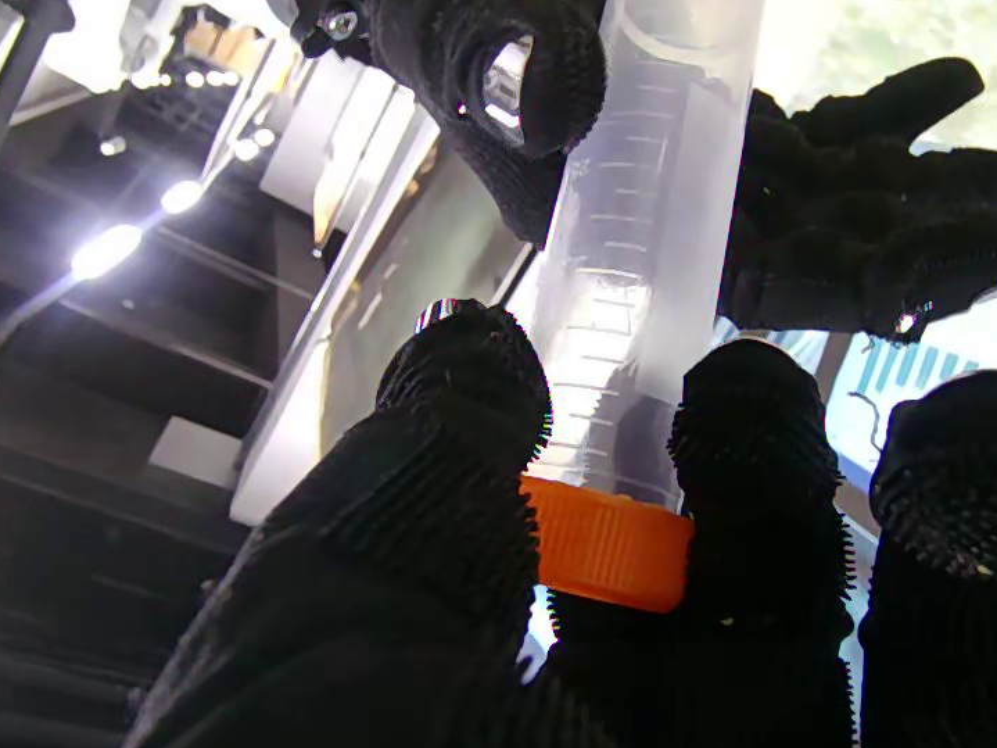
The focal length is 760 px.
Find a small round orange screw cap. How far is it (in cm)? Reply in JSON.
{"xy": [603, 543], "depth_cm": 10.9}
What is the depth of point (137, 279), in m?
4.116
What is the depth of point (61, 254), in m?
3.987
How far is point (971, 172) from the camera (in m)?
0.171
